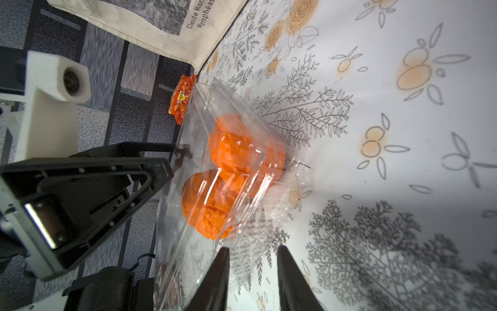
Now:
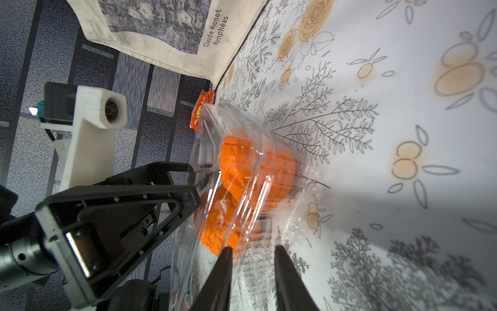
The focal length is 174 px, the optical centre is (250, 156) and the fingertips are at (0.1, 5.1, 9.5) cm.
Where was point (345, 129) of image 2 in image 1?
[325, 116]
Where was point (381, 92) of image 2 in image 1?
[356, 84]
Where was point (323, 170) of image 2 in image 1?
[305, 152]
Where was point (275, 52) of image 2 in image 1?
[262, 42]
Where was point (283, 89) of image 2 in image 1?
[269, 78]
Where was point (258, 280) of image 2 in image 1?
[244, 261]
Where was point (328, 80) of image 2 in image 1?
[312, 71]
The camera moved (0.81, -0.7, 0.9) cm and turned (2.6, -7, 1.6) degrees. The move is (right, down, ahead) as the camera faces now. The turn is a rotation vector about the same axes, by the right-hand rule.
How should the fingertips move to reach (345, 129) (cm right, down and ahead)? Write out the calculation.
In image 1: (325, 116)
Lens distortion: small
Without the rotation = (325, 116) rotated by (-2.6, 7, -1.6) degrees = (350, 120)
Parallax in y = 120 - 129 = -9 px, too small to triangulate
Estimated depth ≈ 10.8 cm
Right of the camera = (x - centre x) * depth / focal length = (345 - 250) * 10.8 / 174 = 5.9 cm
Down from the camera = (y - centre y) * depth / focal length = (129 - 156) * 10.8 / 174 = -1.7 cm
From the fingertips = (right, down, depth) - fingertips = (5.9, -1.7, 10.8) - (0.1, 5.1, 9.5) = (5.8, -6.8, 1.3) cm
Would closing now pinch that exact spot? no
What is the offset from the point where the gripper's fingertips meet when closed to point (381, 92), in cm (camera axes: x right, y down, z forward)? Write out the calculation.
In image 1: (356, 84)
Lens distortion: small
Without the rotation = (356, 84) rotated by (-2.6, 7, -1.6) degrees = (383, 84)
Parallax in y = 84 - 92 = -8 px, too small to triangulate
Estimated depth ≈ 9.3 cm
Right of the camera ≈ 7.0 cm
Down from the camera ≈ -3.2 cm
From the fingertips = (right, down, depth) - fingertips = (7.0, -3.2, 9.3) - (0.1, 5.1, 9.5) = (6.9, -8.3, -0.2) cm
Would closing now pinch that exact spot? no
